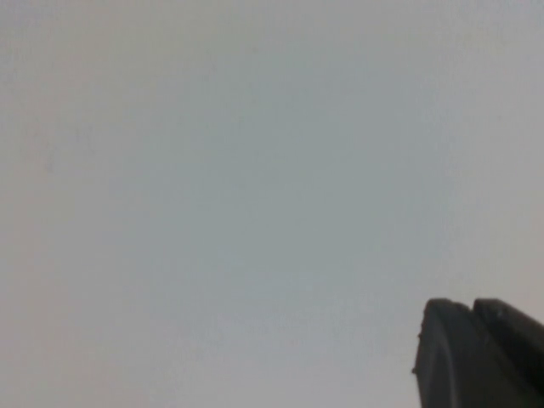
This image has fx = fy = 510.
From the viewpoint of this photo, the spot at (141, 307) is 0.51 m away.
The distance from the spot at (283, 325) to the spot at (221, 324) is 0.06 m.
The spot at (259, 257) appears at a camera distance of 0.50 m.
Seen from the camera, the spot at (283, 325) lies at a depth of 0.51 m.
